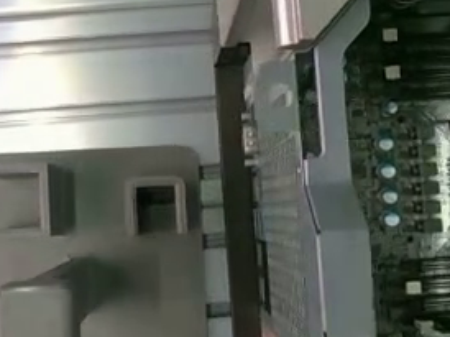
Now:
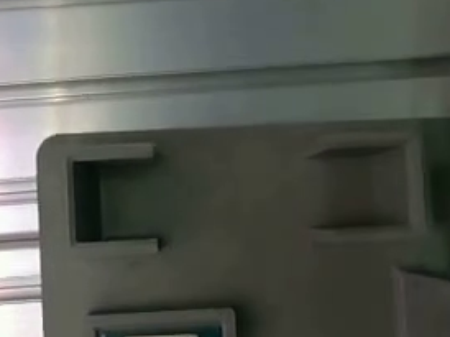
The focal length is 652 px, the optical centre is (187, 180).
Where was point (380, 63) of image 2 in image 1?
[64, 109]
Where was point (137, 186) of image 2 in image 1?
out of view
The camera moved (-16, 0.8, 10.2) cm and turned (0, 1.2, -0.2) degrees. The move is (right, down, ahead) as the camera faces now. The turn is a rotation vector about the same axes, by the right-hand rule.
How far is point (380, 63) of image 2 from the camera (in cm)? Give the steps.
Same point in image 1: (64, 109)
Lens distortion: small
Corrected for the turn = (64, 109) rotated by (0, -1.2, 0.2) degrees = (50, 108)
Shift in x = 50 - 380 = -330 px
Pixels from centre = 50 - 187 = -137 px
Depth = (focal length * move right - pixels from centre * move ahead) / shift = (652 * (-16) - (-137) * 10.2) / (-330) = (-10432 - (-1397.4)) / (-330) = -9034.6 / (-330) = 27.4 cm
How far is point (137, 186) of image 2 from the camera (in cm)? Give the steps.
Same point in image 1: out of view, so can't triangulate
Estimated depth ≈ 26.0 cm
